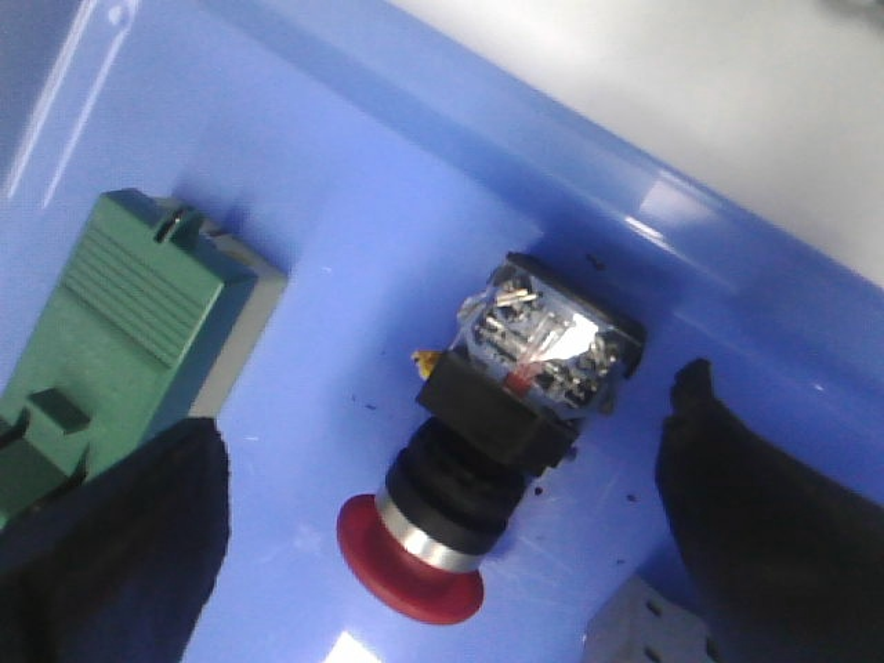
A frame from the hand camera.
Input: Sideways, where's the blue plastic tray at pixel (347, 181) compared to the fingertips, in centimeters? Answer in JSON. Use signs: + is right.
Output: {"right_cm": -2.2}
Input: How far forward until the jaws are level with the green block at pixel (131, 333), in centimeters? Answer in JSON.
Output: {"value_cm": 4.5}
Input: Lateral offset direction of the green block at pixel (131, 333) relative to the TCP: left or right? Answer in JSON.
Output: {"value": "left"}
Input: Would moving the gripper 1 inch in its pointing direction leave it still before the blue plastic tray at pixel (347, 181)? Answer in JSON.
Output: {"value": true}
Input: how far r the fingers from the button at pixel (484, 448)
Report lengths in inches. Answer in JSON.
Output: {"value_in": 0.8}
